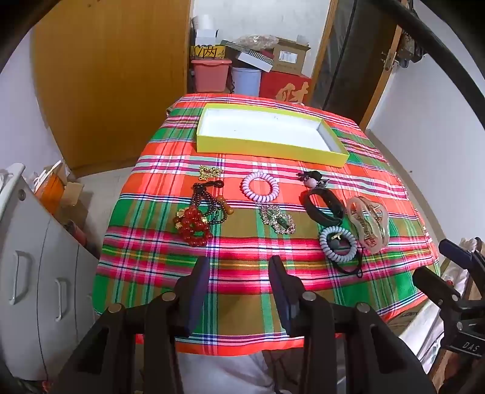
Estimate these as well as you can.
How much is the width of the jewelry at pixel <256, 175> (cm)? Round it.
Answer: Approx. 5 centimetres.
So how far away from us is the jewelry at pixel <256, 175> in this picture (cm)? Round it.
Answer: Approx. 27 centimetres.
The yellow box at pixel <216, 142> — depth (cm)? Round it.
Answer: Approx. 28 centimetres.
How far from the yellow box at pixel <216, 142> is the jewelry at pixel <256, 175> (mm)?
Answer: Approx. 85 millimetres.
